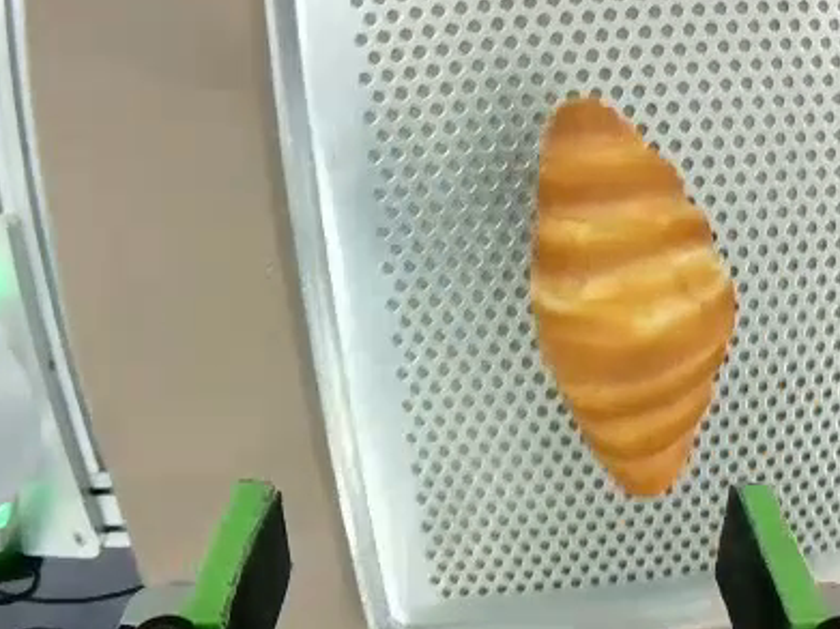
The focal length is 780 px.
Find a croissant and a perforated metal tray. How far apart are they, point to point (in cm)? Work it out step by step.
Croissant: at (630, 288), depth ≈ 24.2 cm
Perforated metal tray: at (774, 24), depth ≈ 26.8 cm
Offset in the image plane ≈ 11.5 cm
Depth offset = 26.8 - 24.2 = 2.6 cm
Straight-line distance = sqrt(offset in the image plane^2 + depth offset^2) = sqrt(11.5^2 + 2.6^2) = 11.8 cm
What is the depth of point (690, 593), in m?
0.32
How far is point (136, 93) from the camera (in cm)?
27.0
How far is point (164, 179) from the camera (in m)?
0.28
